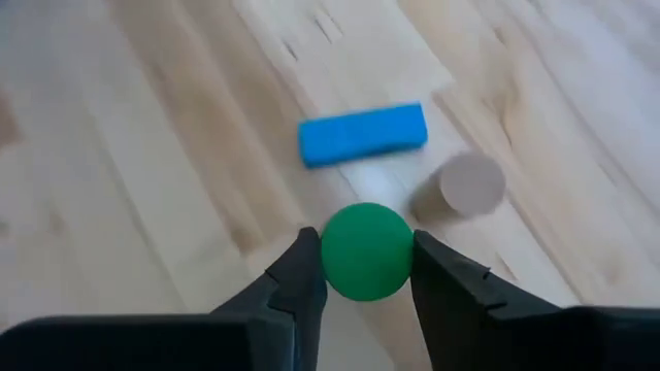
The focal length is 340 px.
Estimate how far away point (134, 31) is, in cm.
23.9
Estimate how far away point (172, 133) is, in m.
0.22
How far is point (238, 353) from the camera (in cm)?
3.9
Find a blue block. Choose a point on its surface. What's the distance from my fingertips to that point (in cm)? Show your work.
Where the fingertips would meet: at (366, 244), depth ≈ 10.9 cm
Blue block: at (367, 133), depth ≈ 20.3 cm
Forward = object depth - fingertip depth = 20.3 - 10.9 = 9.4 cm
Right of the fingertips ≈ 1.0 cm
Down from the fingertips ≈ -5.1 cm
Distance = √(forward² + right² + down²) = √(9.4² + 1.0² + (-5.1)²) = 10.7 cm
